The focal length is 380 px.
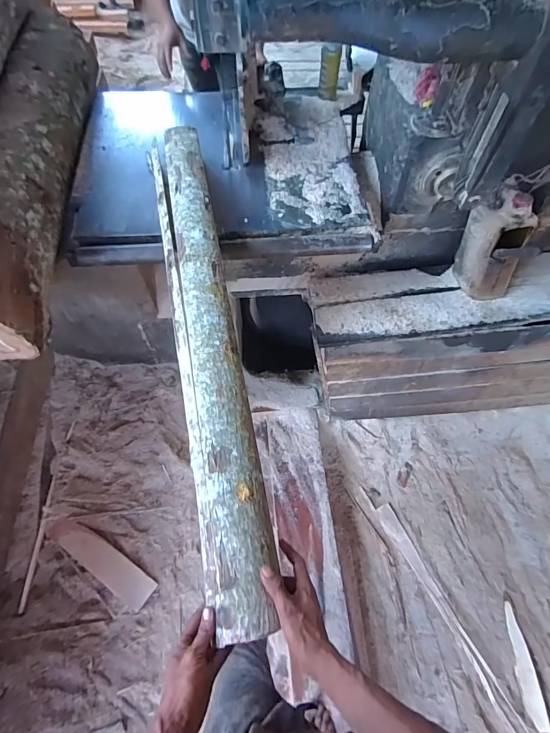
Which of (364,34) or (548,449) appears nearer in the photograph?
(364,34)

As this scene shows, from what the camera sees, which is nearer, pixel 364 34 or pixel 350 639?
pixel 364 34

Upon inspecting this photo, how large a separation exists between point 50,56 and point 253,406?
1.30 m

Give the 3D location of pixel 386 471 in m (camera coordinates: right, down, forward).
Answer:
(0.480, 0.452, 1.612)

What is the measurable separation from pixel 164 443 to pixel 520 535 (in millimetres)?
1440

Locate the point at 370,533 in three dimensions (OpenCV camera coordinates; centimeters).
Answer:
(37.8, 65.8, 148.0)

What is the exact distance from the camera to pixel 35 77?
102.7 cm

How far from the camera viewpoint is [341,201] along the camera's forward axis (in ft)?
3.35

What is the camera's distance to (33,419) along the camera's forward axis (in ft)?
4.34

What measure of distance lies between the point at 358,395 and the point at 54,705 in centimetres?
133.1

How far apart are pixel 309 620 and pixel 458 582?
47.33 inches

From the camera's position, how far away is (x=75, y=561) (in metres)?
1.25

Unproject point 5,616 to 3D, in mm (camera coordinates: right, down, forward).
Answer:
(-790, 735, 1127)

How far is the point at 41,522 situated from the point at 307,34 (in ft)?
4.95

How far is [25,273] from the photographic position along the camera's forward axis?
812 millimetres

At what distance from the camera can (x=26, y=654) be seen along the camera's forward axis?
113.4 centimetres

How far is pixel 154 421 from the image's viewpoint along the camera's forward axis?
4.894 feet

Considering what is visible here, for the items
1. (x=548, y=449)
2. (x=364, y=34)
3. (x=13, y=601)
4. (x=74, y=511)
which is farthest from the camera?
(x=548, y=449)

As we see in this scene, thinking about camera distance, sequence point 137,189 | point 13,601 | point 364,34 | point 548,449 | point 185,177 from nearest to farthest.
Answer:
point 364,34 < point 185,177 < point 137,189 < point 13,601 < point 548,449

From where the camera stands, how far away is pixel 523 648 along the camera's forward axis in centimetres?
125.6

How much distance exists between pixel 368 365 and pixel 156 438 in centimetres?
85.2

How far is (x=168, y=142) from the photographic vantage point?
97.1 cm

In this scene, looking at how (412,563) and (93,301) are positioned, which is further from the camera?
(412,563)
